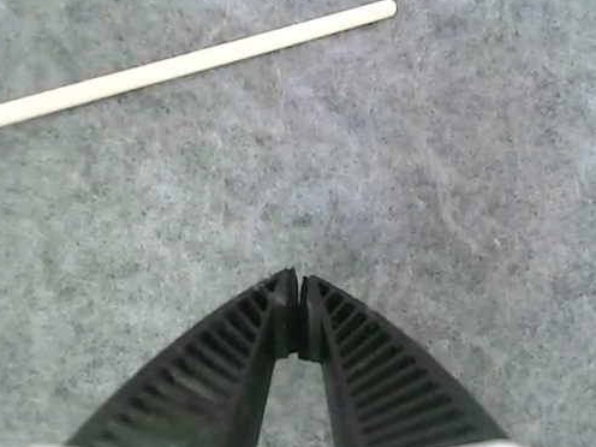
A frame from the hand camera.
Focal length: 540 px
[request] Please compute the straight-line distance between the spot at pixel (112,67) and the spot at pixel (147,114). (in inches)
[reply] Approx. 0.7 in
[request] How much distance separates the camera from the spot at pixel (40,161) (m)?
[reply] Approx. 0.154 m
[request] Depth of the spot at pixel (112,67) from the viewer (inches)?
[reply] Approx. 6.3 in
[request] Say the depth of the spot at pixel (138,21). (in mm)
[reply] Approx. 163 mm
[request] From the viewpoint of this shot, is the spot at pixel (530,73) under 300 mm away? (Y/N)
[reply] Y
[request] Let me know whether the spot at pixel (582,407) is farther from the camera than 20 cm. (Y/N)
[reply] N
